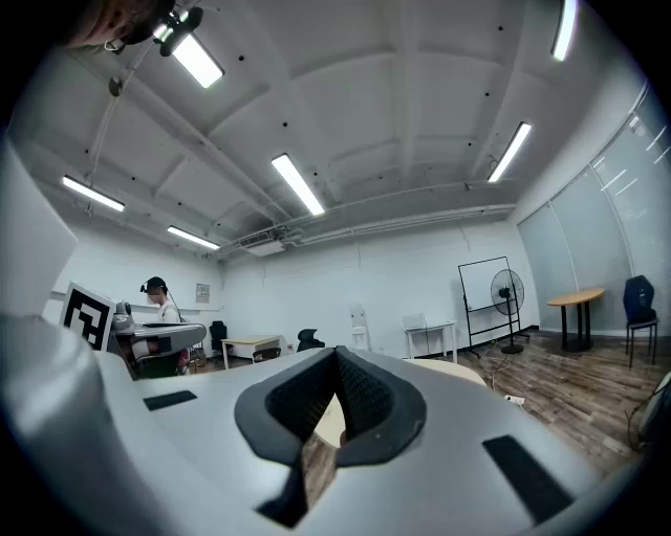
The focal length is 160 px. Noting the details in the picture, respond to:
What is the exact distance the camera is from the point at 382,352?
283.1 cm

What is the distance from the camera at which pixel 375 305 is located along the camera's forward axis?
3050mm

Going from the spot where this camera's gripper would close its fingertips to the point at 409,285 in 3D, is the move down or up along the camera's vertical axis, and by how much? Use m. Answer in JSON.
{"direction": "down", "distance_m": 0.242}

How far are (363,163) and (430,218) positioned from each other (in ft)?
5.299

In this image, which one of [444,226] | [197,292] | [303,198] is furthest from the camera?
[197,292]

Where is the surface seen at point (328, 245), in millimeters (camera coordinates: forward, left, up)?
(3621, 205, 576)

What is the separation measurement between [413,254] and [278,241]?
2.876m

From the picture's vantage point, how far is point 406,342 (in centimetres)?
275.7

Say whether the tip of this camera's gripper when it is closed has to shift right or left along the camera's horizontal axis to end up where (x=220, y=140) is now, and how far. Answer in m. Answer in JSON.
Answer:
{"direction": "left", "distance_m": 1.638}

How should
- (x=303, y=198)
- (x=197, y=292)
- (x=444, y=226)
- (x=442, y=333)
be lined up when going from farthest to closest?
(x=197, y=292), (x=444, y=226), (x=442, y=333), (x=303, y=198)

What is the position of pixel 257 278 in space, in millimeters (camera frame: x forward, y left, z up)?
(3965, 2139, -230)

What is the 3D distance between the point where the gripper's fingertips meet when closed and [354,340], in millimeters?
3015

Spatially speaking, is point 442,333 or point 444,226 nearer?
point 442,333

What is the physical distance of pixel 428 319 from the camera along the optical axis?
107.95 inches

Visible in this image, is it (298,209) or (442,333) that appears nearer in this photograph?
(442,333)

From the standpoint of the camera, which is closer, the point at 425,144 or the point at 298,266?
the point at 425,144

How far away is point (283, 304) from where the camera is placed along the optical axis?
11.786 ft

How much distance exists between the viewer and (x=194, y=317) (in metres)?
3.341

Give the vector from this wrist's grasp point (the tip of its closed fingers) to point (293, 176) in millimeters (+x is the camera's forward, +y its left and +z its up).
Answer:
(1562, 516, 1160)

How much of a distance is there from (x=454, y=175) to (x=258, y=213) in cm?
444.6

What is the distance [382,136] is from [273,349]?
155.30 inches

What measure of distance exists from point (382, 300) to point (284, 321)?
2.238m

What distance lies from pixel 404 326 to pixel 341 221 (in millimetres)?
2599

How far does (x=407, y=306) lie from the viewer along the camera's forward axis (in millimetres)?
2897

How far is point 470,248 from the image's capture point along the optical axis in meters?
2.777

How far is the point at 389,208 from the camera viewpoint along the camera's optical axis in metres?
3.448

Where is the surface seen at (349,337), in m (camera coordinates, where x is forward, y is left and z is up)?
(3.041, -0.242, -1.354)
